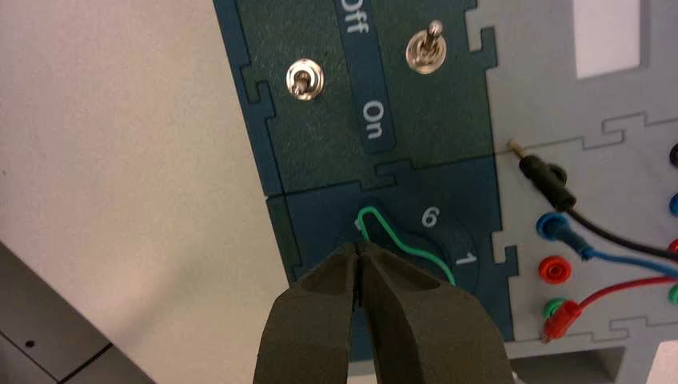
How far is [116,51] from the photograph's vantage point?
0.243 metres

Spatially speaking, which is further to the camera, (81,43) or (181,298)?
(181,298)

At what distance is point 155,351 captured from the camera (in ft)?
1.016

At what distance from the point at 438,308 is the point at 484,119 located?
102 mm

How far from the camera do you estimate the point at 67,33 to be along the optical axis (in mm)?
243

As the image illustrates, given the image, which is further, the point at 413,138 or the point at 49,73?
the point at 49,73

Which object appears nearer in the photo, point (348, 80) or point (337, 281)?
point (337, 281)

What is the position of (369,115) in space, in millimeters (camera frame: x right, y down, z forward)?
(15, -34, 154)

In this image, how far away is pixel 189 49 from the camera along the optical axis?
238mm

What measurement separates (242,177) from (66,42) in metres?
0.159

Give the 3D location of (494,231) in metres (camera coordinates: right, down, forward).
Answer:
(0.075, 0.020, 0.162)

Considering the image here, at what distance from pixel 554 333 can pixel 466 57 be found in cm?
13.0

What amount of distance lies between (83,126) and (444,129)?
10.53 inches

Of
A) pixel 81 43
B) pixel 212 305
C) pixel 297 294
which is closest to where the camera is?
pixel 297 294

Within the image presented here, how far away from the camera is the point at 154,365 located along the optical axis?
31.4 centimetres

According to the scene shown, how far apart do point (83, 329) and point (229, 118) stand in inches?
14.90

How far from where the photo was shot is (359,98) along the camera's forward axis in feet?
0.501

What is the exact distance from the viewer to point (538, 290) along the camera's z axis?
0.167 meters

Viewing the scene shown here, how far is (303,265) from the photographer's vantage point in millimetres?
175

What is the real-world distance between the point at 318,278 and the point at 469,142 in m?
0.098

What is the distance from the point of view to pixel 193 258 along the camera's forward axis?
28.1 centimetres

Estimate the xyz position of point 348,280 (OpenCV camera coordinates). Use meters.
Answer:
(0.003, 0.026, 0.096)

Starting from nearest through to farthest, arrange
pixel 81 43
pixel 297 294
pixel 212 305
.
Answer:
1. pixel 297 294
2. pixel 81 43
3. pixel 212 305
